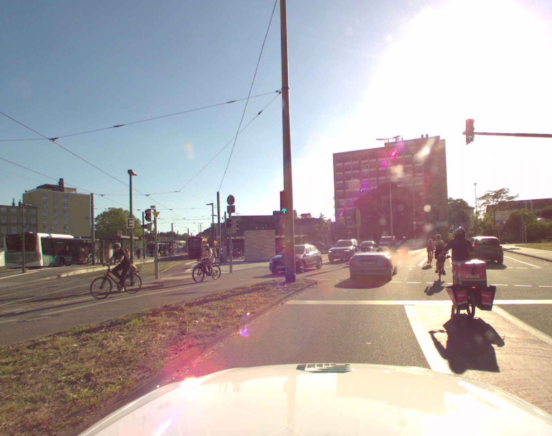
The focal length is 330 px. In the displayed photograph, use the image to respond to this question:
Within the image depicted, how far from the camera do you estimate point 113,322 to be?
6.34 m

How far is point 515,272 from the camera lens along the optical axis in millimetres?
13155

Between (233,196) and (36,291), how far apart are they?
33.0ft

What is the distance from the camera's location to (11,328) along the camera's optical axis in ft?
24.5

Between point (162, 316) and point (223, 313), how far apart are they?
43.9 inches

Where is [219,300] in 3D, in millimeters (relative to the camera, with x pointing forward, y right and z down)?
(8077, -1312, 1966)

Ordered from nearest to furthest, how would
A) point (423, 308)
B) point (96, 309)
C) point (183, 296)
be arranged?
point (423, 308)
point (96, 309)
point (183, 296)

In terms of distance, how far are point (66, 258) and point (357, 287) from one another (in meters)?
32.8

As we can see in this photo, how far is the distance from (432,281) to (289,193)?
20.3 ft

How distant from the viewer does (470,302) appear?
5671 millimetres

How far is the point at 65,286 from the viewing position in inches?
653

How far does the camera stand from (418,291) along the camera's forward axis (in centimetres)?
910

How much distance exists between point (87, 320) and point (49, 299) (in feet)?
19.2

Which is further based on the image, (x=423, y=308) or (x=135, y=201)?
(x=135, y=201)

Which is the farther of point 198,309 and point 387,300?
point 387,300

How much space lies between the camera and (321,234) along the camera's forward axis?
48405mm

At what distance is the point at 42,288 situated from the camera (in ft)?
53.8

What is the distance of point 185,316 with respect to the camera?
20.7 feet

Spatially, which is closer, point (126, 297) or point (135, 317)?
point (135, 317)

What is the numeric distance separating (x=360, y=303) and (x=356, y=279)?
4.83 meters

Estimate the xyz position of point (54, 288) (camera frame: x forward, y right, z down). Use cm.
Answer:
(1577, -958, 311)

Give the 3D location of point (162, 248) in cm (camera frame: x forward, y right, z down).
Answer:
(6527, -2096, 575)

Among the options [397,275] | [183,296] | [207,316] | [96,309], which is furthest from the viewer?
[397,275]
